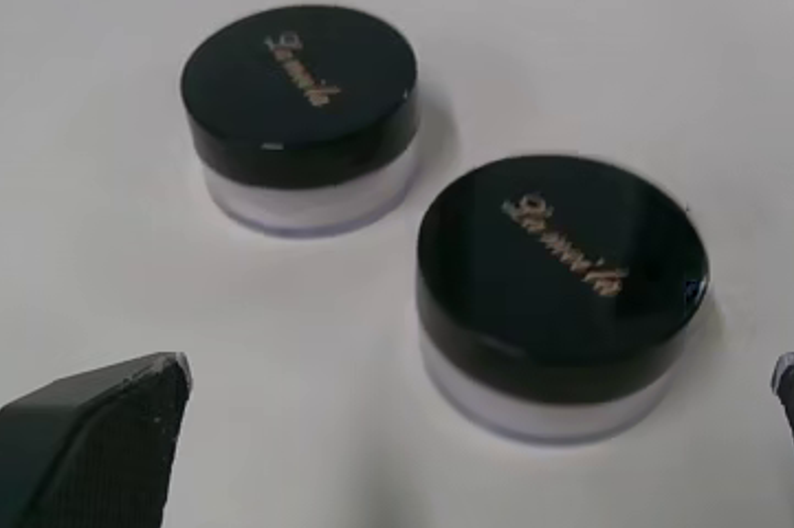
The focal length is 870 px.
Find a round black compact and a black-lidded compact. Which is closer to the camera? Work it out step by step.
Round black compact: at (300, 95), depth ~ 18.0 cm
Black-lidded compact: at (564, 267), depth ~ 15.1 cm
Depths: 15.1 < 18.0
Closer to the camera: black-lidded compact
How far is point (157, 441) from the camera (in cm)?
9.1
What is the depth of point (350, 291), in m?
0.179
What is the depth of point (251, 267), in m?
0.184
